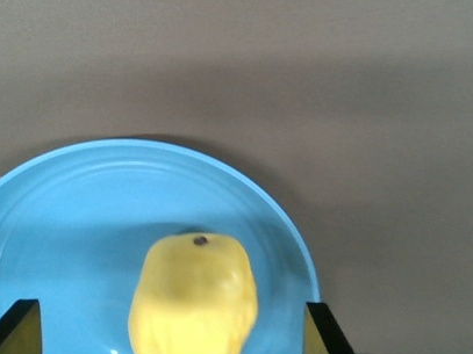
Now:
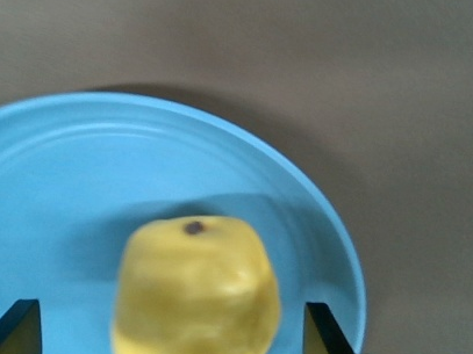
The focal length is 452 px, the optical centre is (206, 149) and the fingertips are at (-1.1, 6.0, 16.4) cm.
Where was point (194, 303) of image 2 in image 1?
[198, 294]
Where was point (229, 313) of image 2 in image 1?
[223, 303]
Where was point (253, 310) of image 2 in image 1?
[240, 301]
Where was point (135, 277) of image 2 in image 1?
[155, 275]
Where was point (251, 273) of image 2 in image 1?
[240, 274]
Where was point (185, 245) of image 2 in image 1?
[194, 252]
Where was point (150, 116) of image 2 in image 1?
[170, 158]
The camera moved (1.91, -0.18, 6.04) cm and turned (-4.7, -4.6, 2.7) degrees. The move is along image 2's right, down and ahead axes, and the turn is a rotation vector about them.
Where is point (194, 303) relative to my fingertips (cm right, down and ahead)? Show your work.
Same point in image 1: (198, 294)
Lens distortion: small
With the camera's turn undone = (198, 294) rotated by (4.7, 4.6, -2.7) degrees = (240, 254)
Shift in y = 254 − 303 = -49 px
Pixels from centre = 254 − 149 = 105 px
Depth = (focal length × move down − pixels from centre × move ahead) / shift = (452 × (-0.18) − 105 × 6.04) / (-49) = (-81.36 − 634.2) / (-49) = -715.56 / (-49) = 14.6 cm
Right of the camera = (x − centre x) × depth / focal length = (194 − 206) × 14.6 / 452 = -0.4 cm
Down from the camera = (y − centre y) × depth / focal length = (303 − 149) × 14.6 / 452 = 5.0 cm
From the fingertips = (right, down, depth) − fingertips = (-0.4, 5.0, 14.6) − (-1.1, 6.0, 16.4) = (0.7, -1.0, -1.8) cm
Between the fingers? maybe
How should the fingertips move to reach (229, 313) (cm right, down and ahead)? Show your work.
Same point in image 1: (223, 303)
Lens distortion: small
With the camera's turn undone = (223, 303) rotated by (4.7, 4.6, -2.7) degrees = (265, 262)
Shift in y = 262 − 313 = -51 px
Pixels from centre = 262 − 149 = 113 px
Depth = (focal length × move down − pixels from centre × move ahead) / shift = (452 × (-0.18) − 113 × 6.04) / (-51) = (-81.36 − 682.52) / (-51) = -763.88 / (-51) = 15.0 cm
Right of the camera = (x − centre x) × depth / focal length = (229 − 206) × 15.0 / 452 = 0.8 cm
Down from the camera = (y − centre y) × depth / focal length = (313 − 149) × 15.0 / 452 = 5.4 cm
From the fingertips = (right, down, depth) − fingertips = (0.8, 5.4, 15.0) − (-1.1, 6.0, 16.4) = (1.9, -0.6, -1.4) cm
Between the fingers? yes
